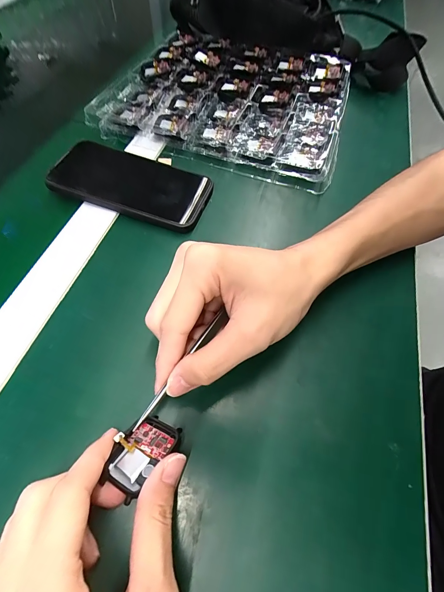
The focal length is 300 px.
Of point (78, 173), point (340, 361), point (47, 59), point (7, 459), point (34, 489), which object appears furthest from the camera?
point (47, 59)

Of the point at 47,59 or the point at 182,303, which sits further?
the point at 47,59

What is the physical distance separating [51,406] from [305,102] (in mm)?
453

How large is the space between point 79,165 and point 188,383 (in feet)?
0.889

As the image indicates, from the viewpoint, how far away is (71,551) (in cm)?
12.9

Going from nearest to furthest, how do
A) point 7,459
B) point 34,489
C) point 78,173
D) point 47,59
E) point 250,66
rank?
point 34,489, point 7,459, point 78,173, point 250,66, point 47,59

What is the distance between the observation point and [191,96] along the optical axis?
395 mm

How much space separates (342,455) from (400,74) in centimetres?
54.7

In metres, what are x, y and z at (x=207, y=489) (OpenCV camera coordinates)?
(-0.009, 0.125, 0.194)

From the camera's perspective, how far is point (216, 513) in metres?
0.187

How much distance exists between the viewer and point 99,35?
32.78 inches

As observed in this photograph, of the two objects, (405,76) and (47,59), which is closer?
(405,76)

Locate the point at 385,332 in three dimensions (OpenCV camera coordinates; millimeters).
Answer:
(142, 31, 260)

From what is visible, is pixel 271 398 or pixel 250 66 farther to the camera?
pixel 250 66

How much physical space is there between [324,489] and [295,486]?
0.019 m

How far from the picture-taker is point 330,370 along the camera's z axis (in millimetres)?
238

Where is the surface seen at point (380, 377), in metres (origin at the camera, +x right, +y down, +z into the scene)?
(0.126, 0.065, 0.238)

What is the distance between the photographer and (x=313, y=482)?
7.91 inches

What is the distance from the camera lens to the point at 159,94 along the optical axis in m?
0.397

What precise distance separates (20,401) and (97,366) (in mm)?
54

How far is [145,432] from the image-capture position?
19.8cm

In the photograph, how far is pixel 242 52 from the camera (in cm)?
44.3

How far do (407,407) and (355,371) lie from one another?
0.142 feet
